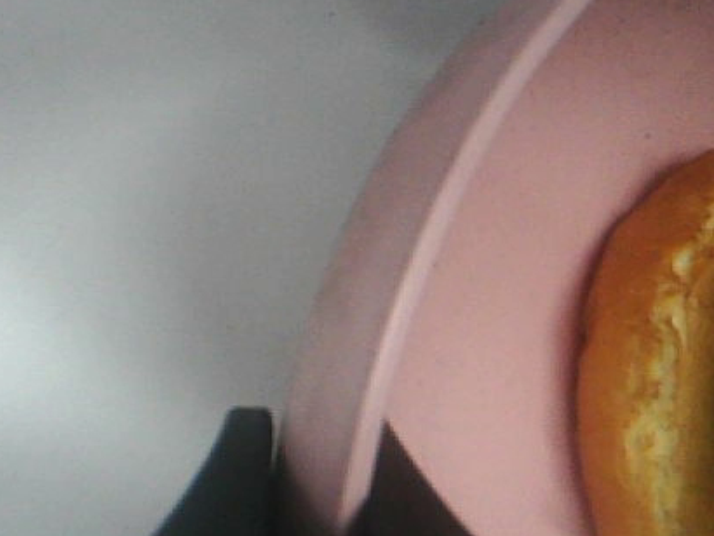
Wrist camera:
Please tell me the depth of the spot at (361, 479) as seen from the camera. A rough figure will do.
9 cm.
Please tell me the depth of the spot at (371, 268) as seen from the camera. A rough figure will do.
10 cm.
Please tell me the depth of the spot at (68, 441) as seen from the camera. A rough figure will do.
22 cm.
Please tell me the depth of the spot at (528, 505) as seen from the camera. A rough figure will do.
15 cm.
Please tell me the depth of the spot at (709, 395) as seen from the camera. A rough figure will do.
14 cm.
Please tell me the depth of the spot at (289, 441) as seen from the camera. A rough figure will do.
10 cm.
